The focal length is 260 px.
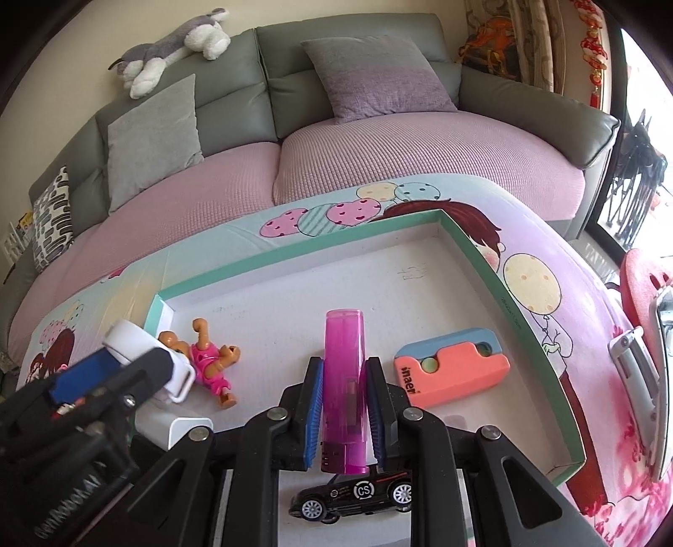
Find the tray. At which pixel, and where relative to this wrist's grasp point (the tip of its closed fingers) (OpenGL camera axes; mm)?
(510, 314), offset (115, 25, -20)

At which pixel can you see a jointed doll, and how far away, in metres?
(210, 362), 0.161 metres

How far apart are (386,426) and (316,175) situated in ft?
1.39

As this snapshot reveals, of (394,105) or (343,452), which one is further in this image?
(394,105)

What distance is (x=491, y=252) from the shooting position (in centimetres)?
20.6

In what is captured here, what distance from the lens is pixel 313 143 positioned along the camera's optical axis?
0.52 m

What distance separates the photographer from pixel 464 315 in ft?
0.58

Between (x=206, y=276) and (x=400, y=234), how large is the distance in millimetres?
181

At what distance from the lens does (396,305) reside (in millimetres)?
194

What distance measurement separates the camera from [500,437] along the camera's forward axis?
6.2 centimetres

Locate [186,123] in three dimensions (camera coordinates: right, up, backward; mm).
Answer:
(-490, 548, -570)

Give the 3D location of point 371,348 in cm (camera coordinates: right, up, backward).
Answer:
(2.1, -3.5, -17.5)

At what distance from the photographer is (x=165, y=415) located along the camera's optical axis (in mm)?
120

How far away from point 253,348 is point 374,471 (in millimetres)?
127

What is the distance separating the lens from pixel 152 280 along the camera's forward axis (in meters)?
0.28

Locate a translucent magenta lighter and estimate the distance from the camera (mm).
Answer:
(343, 378), 113 mm

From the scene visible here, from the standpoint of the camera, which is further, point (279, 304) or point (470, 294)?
point (279, 304)

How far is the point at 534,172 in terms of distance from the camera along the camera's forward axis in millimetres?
394

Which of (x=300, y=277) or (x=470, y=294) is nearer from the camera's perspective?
(x=470, y=294)

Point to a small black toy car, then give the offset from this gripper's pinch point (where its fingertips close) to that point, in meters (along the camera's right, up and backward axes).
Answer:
(353, 494), offset (0.005, -0.057, 0.033)

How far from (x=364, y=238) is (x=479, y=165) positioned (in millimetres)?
343
